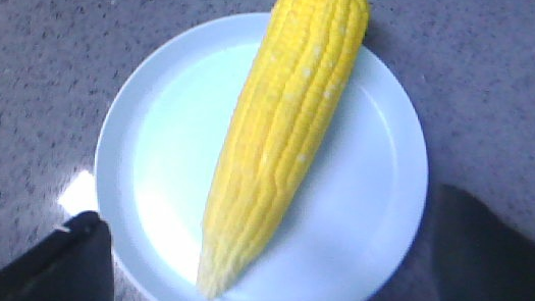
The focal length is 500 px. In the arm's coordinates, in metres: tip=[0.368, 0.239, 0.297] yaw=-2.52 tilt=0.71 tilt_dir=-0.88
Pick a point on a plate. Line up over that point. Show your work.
Plate: pixel (344, 235)
Going straight down, the gripper lands at: (296, 268)
Gap right in the image ≈ 0.027 m
Gap up in the image ≈ 0.017 m
Image right, in the arm's axes = (cos(yaw), sin(yaw)) = (cos(-2.52), sin(-2.52)) = (-0.813, -0.582)
Image up, in the arm's axes = (-sin(yaw), cos(yaw)) = (0.582, -0.813)
Move = gap right · image right + gap up · image up = 0.027 · (-0.813, -0.582) + 0.017 · (0.582, -0.813) = (-0.012, -0.030) m
Target = tip + move = (0.368, 0.239) + (-0.012, -0.030) = (0.356, 0.209) m
Length of the move = √((-0.012)² + (-0.030)²) = 0.032 m
Lined up already (within 0.02 m)? 0.032 ≥ 0.02, so no
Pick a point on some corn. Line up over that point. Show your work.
Corn: pixel (304, 61)
Going straight down, the gripper lands at: (296, 268)
Gap right in the image ≈ 0.008 m
Gap up in the image ≈ 0.096 m
Image right, in the arm's axes = (cos(yaw), sin(yaw)) = (cos(-2.52), sin(-2.52)) = (-0.813, -0.582)
Image up, in the arm's axes = (-sin(yaw), cos(yaw)) = (0.582, -0.813)
Move = gap right · image right + gap up · image up = 0.008 · (-0.813, -0.582) + 0.096 · (0.582, -0.813) = (0.049, -0.083) m
Target = tip + move = (0.368, 0.239) + (0.049, -0.083) = (0.417, 0.156) m
Length of the move = √(0.049² + (-0.083)²) = 0.096 m
Lined up already (within 0.02 m)? 0.096 ≥ 0.02, so no
